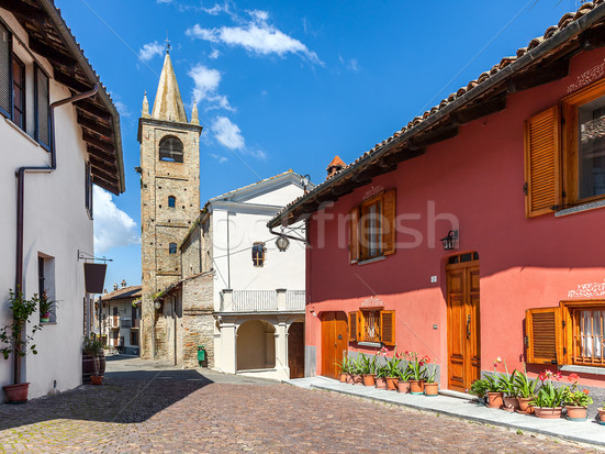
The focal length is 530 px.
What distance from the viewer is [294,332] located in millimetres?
27160

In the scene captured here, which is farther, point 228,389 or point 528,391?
point 228,389

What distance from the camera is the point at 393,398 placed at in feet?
29.5

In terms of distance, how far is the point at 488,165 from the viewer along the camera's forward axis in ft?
27.0

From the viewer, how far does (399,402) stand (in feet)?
27.9

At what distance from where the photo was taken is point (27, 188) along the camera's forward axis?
8430mm

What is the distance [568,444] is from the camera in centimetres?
536

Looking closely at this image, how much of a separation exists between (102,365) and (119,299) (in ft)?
133

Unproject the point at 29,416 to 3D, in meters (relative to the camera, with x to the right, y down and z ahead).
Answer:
(-3.42, 2.36, 6.69)

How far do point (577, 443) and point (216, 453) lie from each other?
3.61 meters

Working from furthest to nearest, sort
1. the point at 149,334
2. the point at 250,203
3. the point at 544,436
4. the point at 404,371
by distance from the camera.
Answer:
1. the point at 149,334
2. the point at 250,203
3. the point at 404,371
4. the point at 544,436

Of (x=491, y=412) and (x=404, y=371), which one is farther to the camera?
(x=404, y=371)

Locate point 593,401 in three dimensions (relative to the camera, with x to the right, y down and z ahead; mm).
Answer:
(3405, 2043, 6210)

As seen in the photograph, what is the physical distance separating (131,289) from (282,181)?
31.2 meters

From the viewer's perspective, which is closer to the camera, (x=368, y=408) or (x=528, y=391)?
(x=528, y=391)

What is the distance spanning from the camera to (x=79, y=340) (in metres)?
12.3

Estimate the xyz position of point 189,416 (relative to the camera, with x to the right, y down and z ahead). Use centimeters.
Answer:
(-160, 268, 757)

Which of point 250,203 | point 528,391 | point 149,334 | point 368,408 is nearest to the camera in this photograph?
point 528,391

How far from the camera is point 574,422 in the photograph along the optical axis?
20.1ft

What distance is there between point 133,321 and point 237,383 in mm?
35840

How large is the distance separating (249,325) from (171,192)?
12.0 meters

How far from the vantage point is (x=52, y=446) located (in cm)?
509

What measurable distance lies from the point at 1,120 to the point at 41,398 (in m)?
4.42
